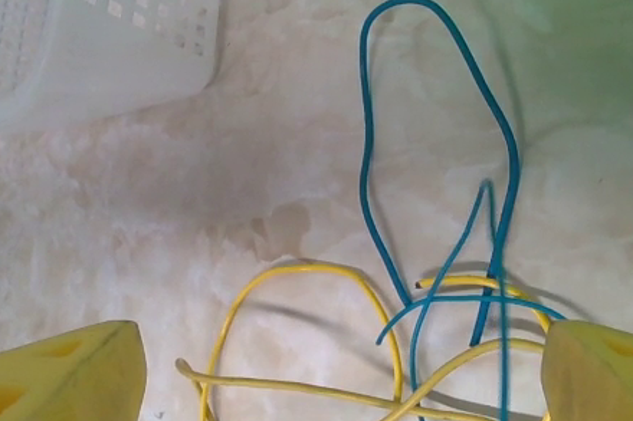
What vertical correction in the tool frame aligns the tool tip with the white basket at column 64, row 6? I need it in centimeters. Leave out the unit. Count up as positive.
2.4
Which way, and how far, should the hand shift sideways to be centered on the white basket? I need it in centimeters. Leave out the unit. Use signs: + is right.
-10.5
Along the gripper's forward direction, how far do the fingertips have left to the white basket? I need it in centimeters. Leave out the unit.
14.4
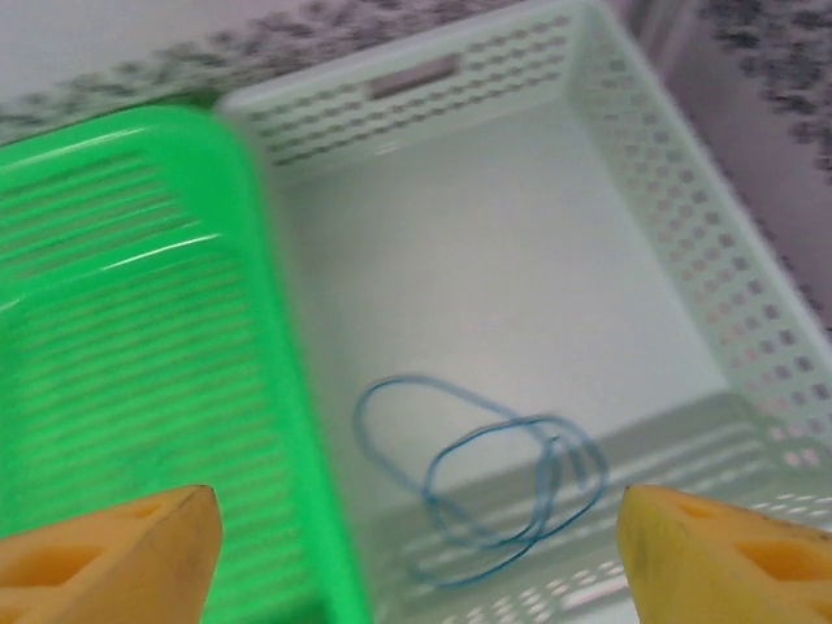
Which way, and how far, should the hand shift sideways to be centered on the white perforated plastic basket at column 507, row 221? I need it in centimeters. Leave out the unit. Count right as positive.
6.5
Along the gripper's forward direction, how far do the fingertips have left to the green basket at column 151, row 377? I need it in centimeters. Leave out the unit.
22.1
